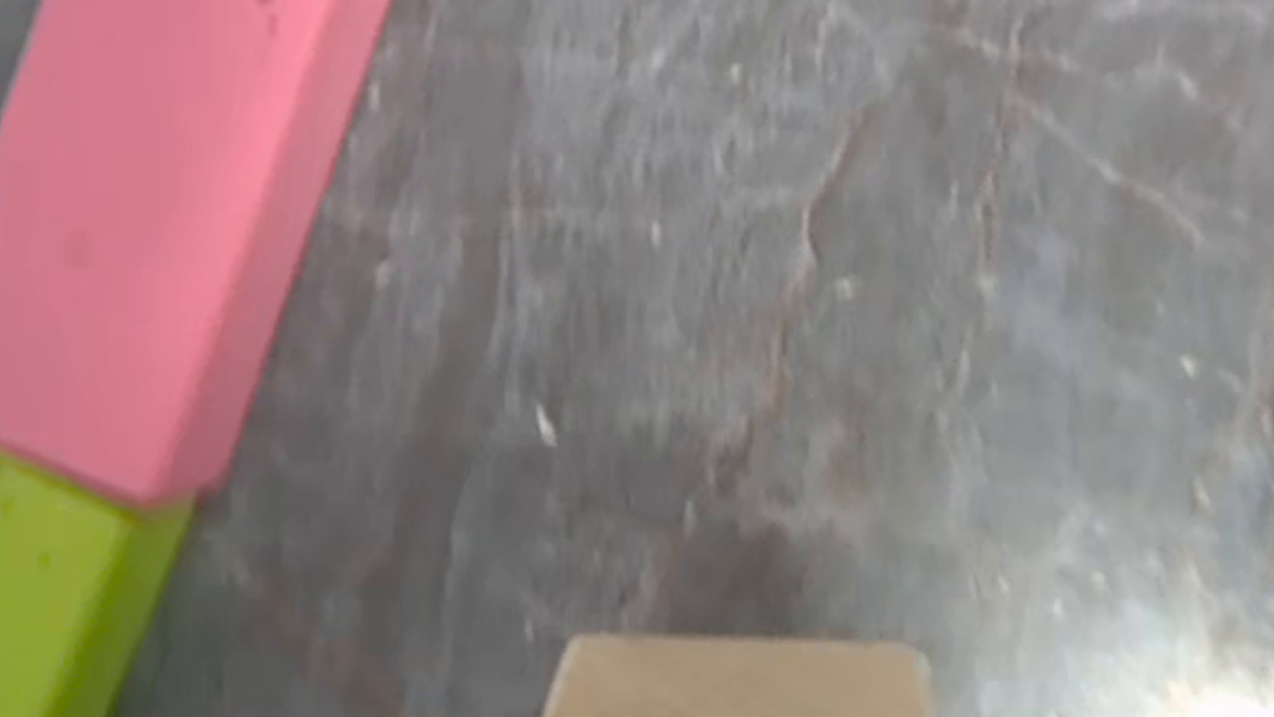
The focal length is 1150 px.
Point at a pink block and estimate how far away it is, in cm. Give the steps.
Pixel: (191, 71)
Endpoints: (0, 115), (309, 225)
Apparent size = √((309 − 0)² + (225 − 115)²) = 328 px
Actual size ≈ 3.2 cm
Distance = focal length × actual size / apparent size = 1150 × 3.2 / 328 = 11.2 cm
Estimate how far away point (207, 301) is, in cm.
11.4
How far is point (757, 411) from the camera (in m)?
0.126
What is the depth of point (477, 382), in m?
0.127
